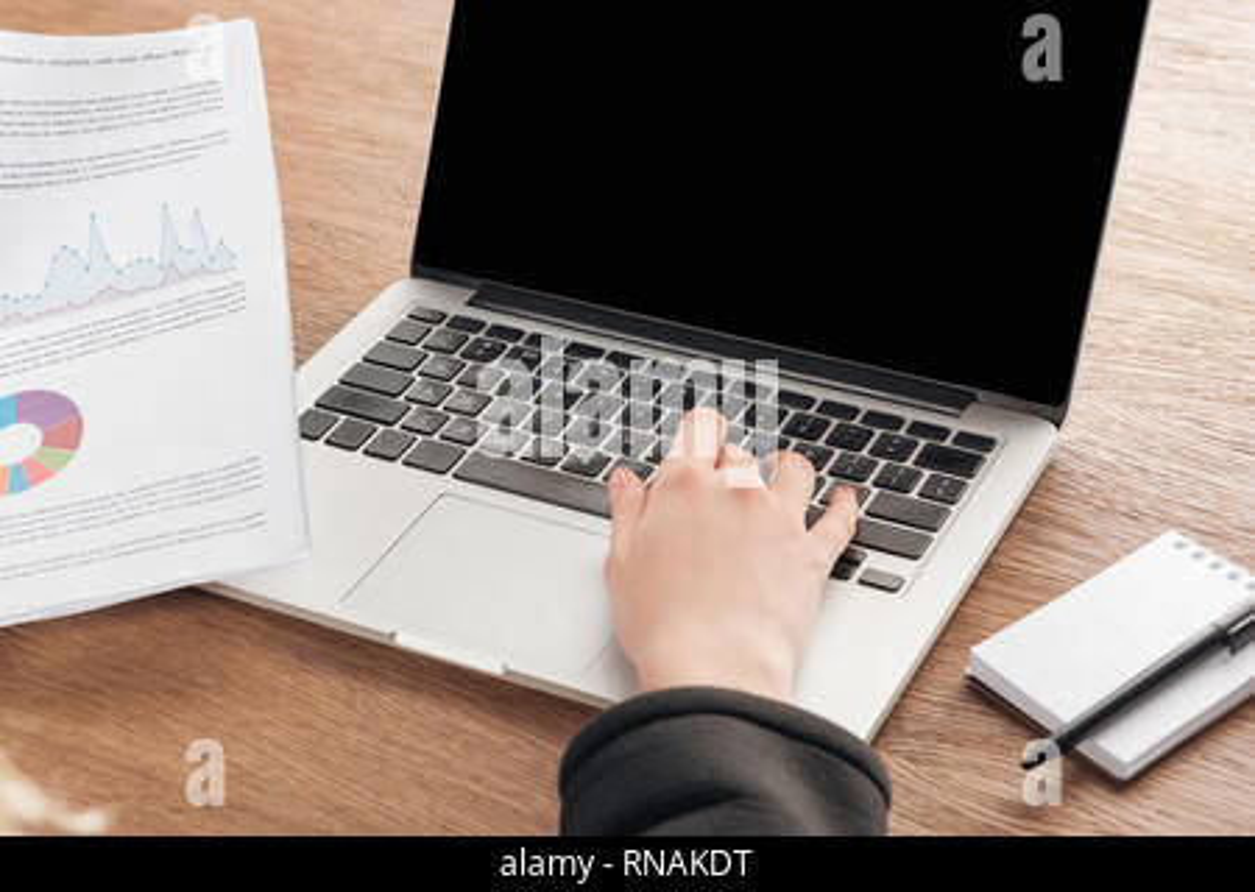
### Could you estimate how far the laptop hinge is from the camera? Give it in centimeters.
102 centimeters

### Say which is nearer to the lens: the surface at [832, 425] or the surface at [322, 20].
the surface at [832, 425]

### How far back from the lens is the laptop keyboard? Give it in centimeters.
99 centimeters

### How far is the surface at [246, 670] to the laptop hinge at [723, 347]? Give it in centimeters.
25 centimeters

### Does the laptop touchpad lie beyond 50 centimeters of the camera? Write 1 for yes and 0 for no.
1

### At what distance from the camera does the surface at [90, 659] appear? Give it in centimeters.
91 centimeters

